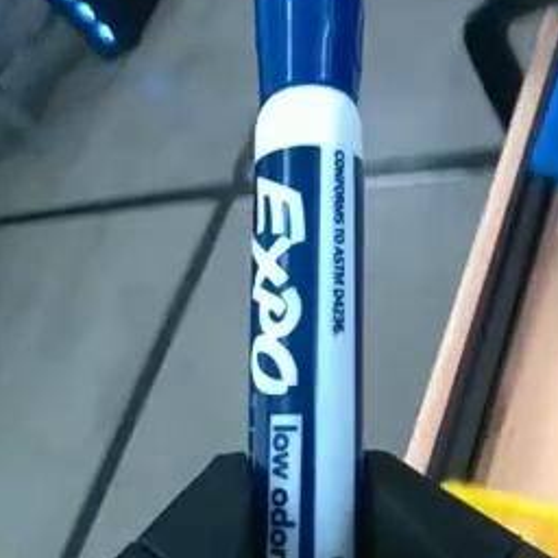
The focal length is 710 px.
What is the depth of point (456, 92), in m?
1.830
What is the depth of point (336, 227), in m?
0.097
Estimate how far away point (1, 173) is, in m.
3.631
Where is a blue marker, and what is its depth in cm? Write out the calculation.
Location: (301, 295)
Endpoints: (249, 358), (360, 360)
Apparent span = sqrt((360 - 249)^2 + (360 - 358)^2) = 111 px
Actual span: about 1.5 cm
Distance = focal length * actual span / apparent span = 710 * 1.5 / 111 = 9.6 cm
